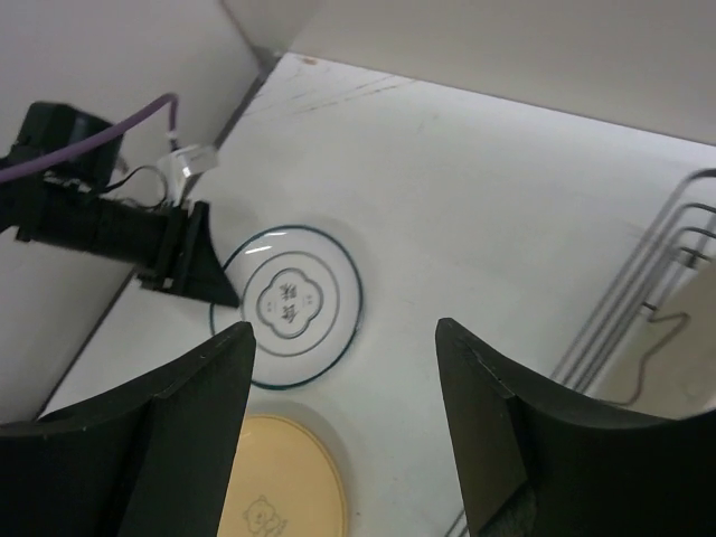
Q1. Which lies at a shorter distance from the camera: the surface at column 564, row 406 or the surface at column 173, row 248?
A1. Should be the surface at column 564, row 406.

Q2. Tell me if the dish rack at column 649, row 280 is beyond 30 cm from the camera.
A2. yes

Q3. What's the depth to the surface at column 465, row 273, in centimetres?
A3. I'd say 46.4 cm.

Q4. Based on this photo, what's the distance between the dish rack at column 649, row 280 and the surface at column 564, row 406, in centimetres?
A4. Close to 39.6 cm.

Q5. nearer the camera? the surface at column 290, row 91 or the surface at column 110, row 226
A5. Going with the surface at column 110, row 226.

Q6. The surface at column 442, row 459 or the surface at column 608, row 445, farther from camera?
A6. The surface at column 442, row 459 is further away.

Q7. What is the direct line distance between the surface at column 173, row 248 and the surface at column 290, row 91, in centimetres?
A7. Just about 35.3 cm.

